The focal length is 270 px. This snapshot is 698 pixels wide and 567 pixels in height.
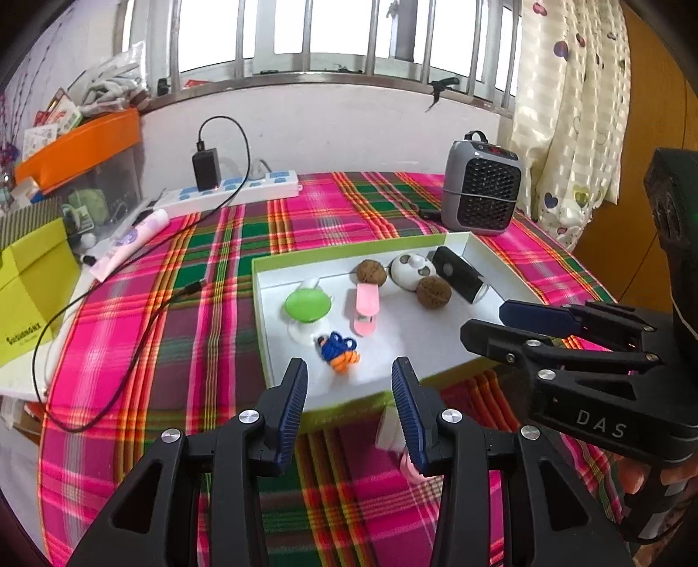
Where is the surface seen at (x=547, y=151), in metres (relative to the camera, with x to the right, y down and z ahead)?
(0.564, -0.410, 0.523)

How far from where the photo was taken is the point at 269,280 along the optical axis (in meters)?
0.238

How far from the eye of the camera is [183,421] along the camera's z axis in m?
0.146

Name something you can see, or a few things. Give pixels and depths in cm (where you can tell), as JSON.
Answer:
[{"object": "pink clip", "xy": [366, 307], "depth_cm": 20.1}, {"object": "grey heater", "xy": [482, 187], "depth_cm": 29.4}, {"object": "blue-and-orange cord knot", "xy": [338, 349]}, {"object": "white round gadget", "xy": [412, 271], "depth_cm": 24.8}, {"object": "black flashlight", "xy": [458, 274], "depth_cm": 24.7}]

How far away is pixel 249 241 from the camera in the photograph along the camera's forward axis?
304 mm

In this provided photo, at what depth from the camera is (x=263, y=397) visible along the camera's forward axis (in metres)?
0.089

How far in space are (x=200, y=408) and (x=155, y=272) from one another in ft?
0.624

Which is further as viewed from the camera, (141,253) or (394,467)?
(141,253)

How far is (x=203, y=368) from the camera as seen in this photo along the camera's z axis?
0.586 feet

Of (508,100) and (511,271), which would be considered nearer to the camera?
(511,271)

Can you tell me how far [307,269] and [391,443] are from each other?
16.7 centimetres

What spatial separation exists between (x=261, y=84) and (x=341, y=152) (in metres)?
0.236

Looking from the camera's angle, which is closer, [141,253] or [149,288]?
[149,288]

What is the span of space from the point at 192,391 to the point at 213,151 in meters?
0.360

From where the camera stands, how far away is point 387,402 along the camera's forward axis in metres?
0.151

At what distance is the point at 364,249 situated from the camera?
0.251 m

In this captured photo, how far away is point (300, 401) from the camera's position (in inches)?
3.96

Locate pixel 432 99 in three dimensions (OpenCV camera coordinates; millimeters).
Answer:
(195, -461, 484)
